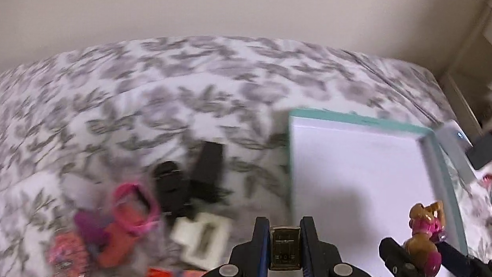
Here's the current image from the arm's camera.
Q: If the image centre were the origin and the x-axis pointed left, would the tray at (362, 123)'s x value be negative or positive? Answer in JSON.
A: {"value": "negative"}
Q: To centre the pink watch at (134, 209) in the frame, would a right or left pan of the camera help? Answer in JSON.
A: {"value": "left"}
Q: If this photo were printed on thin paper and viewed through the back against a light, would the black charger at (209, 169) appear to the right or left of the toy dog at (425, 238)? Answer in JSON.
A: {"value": "right"}
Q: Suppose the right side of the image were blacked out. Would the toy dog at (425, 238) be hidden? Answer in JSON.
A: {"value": "yes"}
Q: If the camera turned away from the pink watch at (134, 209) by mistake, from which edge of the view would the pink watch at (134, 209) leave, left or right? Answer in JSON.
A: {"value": "left"}
